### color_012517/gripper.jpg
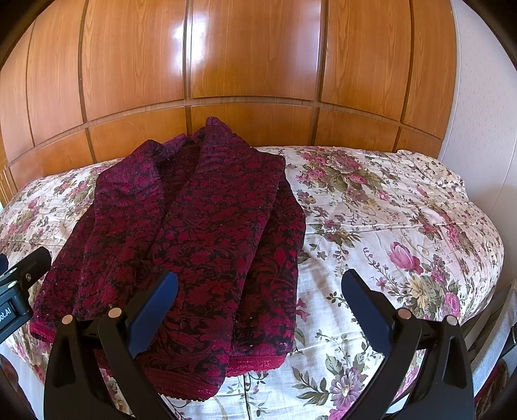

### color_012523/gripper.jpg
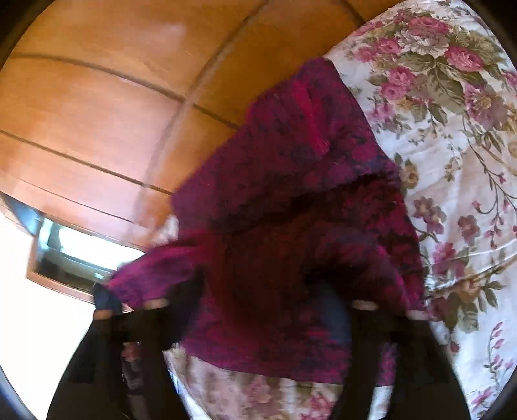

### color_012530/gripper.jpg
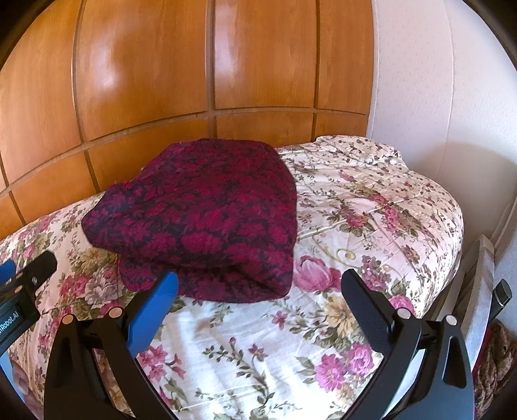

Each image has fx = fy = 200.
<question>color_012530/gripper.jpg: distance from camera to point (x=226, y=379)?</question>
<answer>About 12.8 centimetres.</answer>
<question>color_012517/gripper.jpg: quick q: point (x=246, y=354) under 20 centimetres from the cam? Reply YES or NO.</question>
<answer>YES</answer>
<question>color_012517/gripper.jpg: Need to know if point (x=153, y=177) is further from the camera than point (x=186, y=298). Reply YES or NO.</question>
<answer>YES</answer>
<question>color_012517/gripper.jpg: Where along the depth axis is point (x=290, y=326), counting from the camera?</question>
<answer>Roughly 12.9 centimetres.</answer>
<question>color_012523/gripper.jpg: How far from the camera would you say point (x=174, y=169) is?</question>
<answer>Close to 56.3 centimetres.</answer>
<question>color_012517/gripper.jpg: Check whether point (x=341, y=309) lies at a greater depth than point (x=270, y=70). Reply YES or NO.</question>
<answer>NO</answer>
